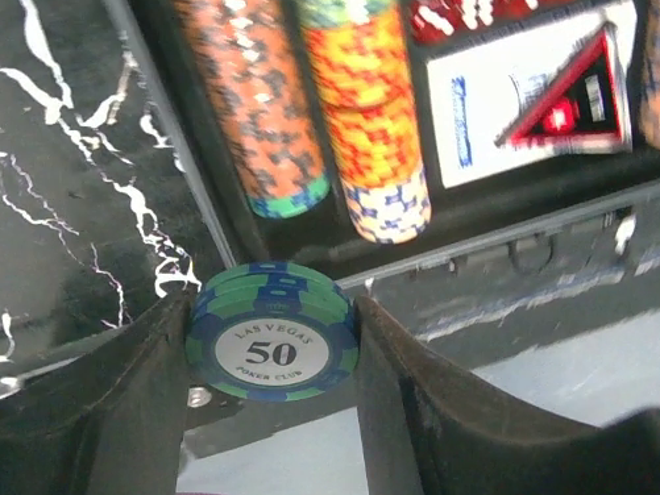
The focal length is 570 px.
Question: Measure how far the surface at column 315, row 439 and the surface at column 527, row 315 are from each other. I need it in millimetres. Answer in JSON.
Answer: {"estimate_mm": 187}

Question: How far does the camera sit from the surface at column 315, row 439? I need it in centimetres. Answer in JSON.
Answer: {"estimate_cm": 45.4}

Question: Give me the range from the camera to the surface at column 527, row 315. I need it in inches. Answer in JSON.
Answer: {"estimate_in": 16.0}

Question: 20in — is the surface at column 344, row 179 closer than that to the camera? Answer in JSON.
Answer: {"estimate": true}

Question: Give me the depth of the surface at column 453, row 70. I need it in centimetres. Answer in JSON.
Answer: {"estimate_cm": 25.6}

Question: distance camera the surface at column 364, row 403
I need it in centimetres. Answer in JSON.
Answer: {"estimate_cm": 12.4}

